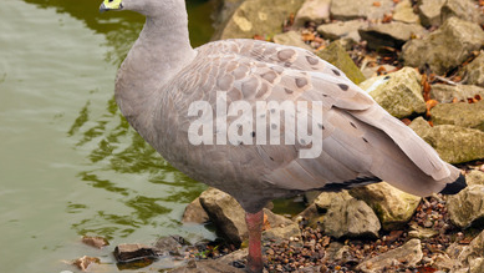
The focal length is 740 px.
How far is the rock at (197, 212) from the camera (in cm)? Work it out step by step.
Edge pixels: (181, 218), (209, 218)
Real size ≈ 28.5 cm
Size in pixels = 209 − 181 = 28 px
Depth = focal length × real size / size in pixels = 740 × 28.5 / 28 = 753.2 cm
